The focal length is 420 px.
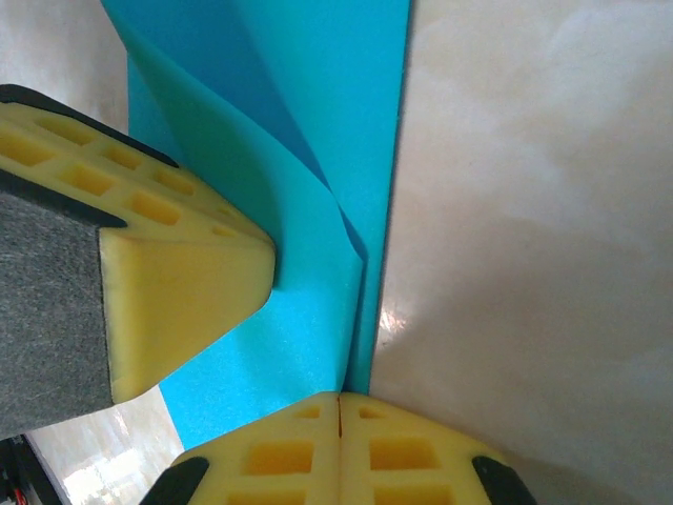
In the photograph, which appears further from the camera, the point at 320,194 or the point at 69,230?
the point at 320,194

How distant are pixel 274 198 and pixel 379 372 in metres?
0.043

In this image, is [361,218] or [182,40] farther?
[182,40]

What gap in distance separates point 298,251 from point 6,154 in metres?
0.055

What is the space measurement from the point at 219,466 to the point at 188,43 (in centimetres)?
9.5

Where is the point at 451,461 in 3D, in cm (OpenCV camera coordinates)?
(1.8, 3.1, 6.3)

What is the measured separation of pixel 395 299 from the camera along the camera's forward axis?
7.8 centimetres

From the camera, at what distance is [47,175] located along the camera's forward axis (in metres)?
0.067

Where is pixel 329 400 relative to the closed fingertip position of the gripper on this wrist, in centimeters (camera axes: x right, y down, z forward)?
(-0.2, -0.6, -0.9)

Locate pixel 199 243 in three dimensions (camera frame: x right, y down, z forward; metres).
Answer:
(-0.025, -0.002, 0.074)

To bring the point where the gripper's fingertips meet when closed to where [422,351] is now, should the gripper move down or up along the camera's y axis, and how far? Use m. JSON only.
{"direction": "up", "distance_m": 0.018}

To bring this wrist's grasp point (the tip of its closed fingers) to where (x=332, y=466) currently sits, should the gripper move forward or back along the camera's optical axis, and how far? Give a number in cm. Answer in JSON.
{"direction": "back", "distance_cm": 3.2}

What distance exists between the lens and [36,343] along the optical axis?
6.6 cm

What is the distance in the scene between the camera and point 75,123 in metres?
0.091

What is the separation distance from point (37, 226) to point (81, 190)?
1.2 centimetres

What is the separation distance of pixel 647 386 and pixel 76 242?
83 millimetres

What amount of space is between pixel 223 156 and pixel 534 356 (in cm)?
7.9

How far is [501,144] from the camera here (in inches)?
2.39

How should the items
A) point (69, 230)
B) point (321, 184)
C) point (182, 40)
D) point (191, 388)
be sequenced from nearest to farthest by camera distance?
point (69, 230) < point (321, 184) < point (182, 40) < point (191, 388)

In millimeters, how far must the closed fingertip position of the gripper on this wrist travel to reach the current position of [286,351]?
19

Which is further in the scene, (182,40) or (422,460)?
(182,40)

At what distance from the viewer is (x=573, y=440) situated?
6.2 centimetres

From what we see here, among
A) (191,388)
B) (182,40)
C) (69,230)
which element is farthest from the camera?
(191,388)

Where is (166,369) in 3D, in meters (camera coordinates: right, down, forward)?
(-0.032, 0.021, 0.078)

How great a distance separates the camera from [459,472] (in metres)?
0.060

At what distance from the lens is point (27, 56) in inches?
6.98

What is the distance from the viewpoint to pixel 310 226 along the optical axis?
0.283 ft
